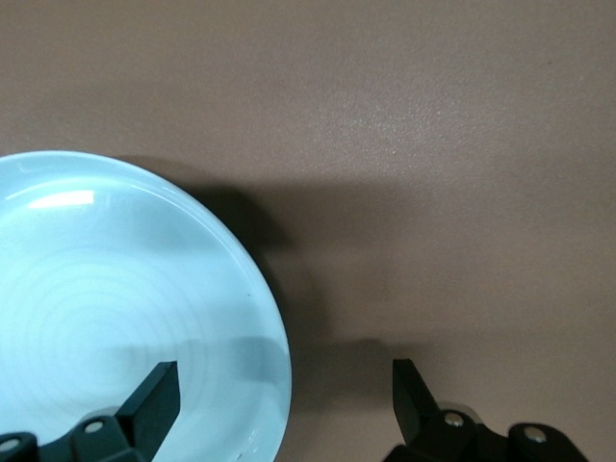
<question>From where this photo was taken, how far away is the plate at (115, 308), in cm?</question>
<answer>17.2cm</answer>
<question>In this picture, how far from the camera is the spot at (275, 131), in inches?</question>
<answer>6.2in</answer>
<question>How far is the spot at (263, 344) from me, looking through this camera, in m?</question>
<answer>0.167m</answer>
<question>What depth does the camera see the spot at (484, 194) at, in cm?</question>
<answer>15.6cm</answer>
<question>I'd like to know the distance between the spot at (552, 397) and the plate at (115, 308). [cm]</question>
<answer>20.5cm</answer>
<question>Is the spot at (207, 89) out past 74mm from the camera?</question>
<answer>Yes</answer>
